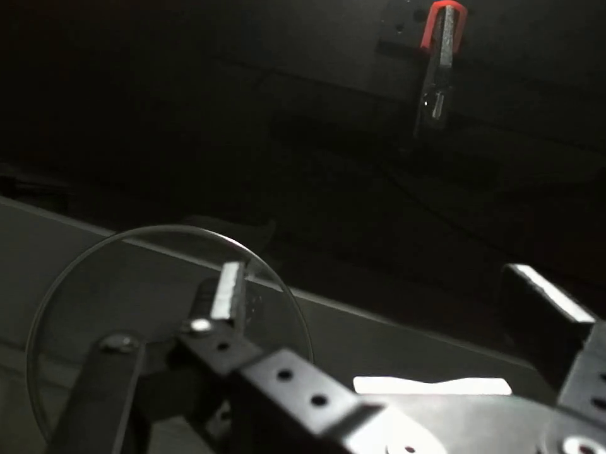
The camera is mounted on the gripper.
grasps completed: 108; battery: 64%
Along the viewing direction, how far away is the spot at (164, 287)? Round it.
41 centimeters
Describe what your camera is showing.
A dim scene shows black gripper fingers with pale tips, a clear round-rimmed object at the lower left, a small white strip near the bottom, and a dark object with a red end near the top.
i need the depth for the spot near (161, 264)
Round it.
41 centimeters
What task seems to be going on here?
The task isn't clear, but the open gripper is held near a clear round object on a dark surface.
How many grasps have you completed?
108 grasps
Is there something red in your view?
Yes, there is a red part near the top of the view.
